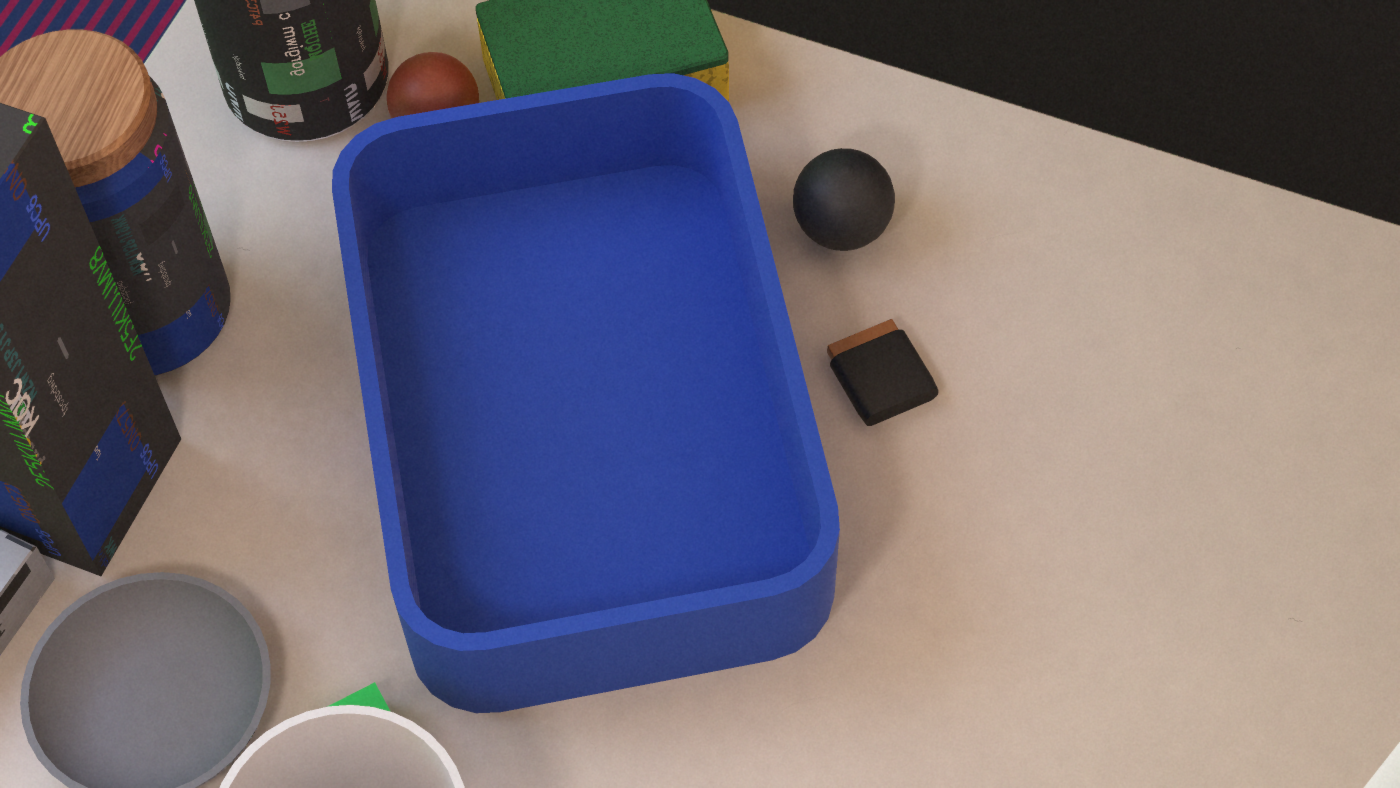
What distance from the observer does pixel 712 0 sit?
148.7 centimetres

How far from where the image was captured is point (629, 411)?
0.952 meters

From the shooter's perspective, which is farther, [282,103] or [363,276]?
[282,103]

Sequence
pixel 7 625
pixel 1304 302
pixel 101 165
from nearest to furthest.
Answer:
1. pixel 101 165
2. pixel 7 625
3. pixel 1304 302

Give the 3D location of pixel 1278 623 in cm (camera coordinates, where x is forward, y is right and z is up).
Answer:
(90.3, 22.3, -8.9)

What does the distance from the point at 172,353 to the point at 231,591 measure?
10.5 cm

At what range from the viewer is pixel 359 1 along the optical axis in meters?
0.975

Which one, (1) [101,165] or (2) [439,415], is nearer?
(1) [101,165]

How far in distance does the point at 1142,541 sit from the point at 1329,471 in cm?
8.3

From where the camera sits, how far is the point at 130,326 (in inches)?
34.38

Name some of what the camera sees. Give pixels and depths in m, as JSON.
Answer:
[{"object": "jar", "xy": [128, 184], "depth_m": 0.858}]

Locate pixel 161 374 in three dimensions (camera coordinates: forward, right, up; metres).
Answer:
(0.967, -0.223, 0.008)

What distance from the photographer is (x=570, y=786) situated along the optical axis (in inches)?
34.42

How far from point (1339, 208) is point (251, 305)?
46.4 cm

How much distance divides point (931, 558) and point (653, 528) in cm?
11.0

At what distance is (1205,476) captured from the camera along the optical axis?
936 millimetres

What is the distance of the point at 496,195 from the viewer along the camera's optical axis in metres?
1.007

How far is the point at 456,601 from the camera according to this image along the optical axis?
0.910 m
